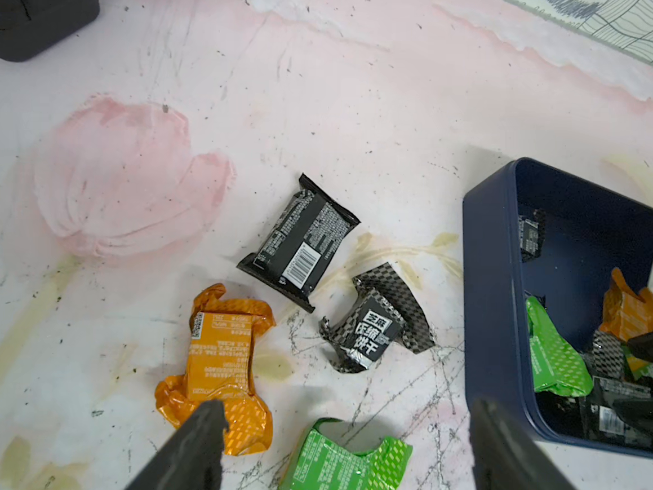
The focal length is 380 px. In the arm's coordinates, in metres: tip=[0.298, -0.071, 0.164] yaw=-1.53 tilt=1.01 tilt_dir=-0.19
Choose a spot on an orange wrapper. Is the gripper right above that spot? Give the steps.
Orange wrapper: at (225, 364)
Spot straight below the gripper: (262, 424)
Error right in the image ≈ -0.024 m
Error up in the image ≈ 0.027 m
Image right, in the arm's axes = (cos(yaw), sin(yaw)) = (cos(-1.53), sin(-1.53)) = (0.041, -0.999)
Image up, in the arm's axes = (-sin(yaw), cos(yaw)) = (0.999, 0.041)
Move = error right × image right + error up × image up = -0.024 × (0.041, -0.999) + 0.027 × (0.999, 0.041) = (0.026, 0.025) m
Target = tip + move = (0.298, -0.071) + (0.026, 0.025) = (0.324, -0.046) m
Distance to move = √(0.026² + 0.025²) = 0.036 m
Lined up (within 0.02 m)? 0.036 ≥ 0.02, so no
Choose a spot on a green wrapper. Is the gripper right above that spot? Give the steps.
Green wrapper: at (342, 476)
Spot straight below the gripper: (262, 424)
Error right in the image ≈ 0.045 m
Error up in the image ≈ -0.023 m
Image right, in the arm's axes = (cos(yaw), sin(yaw)) = (cos(-1.53), sin(-1.53)) = (0.041, -0.999)
Image up, in the arm's axes = (-sin(yaw), cos(yaw)) = (0.999, 0.041)
Move = error right × image right + error up × image up = 0.045 × (0.041, -0.999) + (-0.023) × (0.999, 0.041) = (-0.021, -0.046) m
Target = tip + move = (0.298, -0.071) + (-0.021, -0.046) = (0.277, -0.117) m
Distance to move = √((-0.021)² + (-0.046)²) = 0.051 m
Lined up (within 0.02 m)? 0.051 ≥ 0.02, so no
